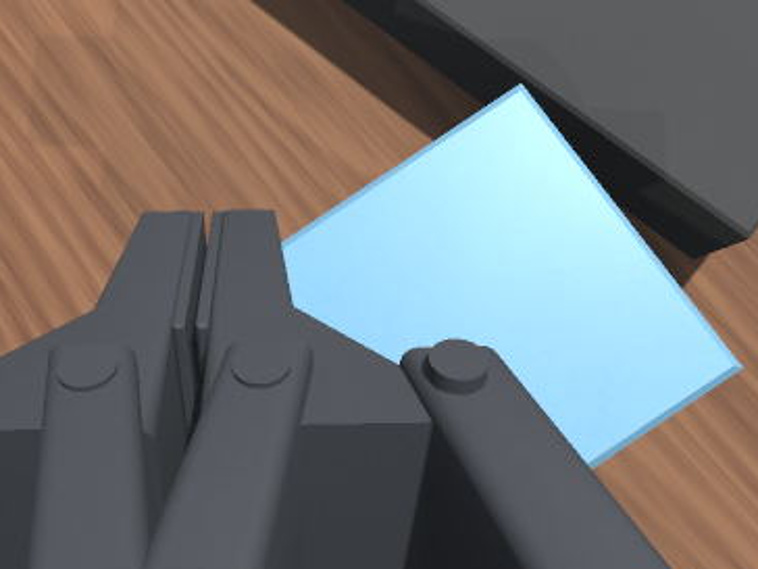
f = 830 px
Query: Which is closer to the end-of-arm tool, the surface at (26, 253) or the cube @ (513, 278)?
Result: The cube @ (513, 278)
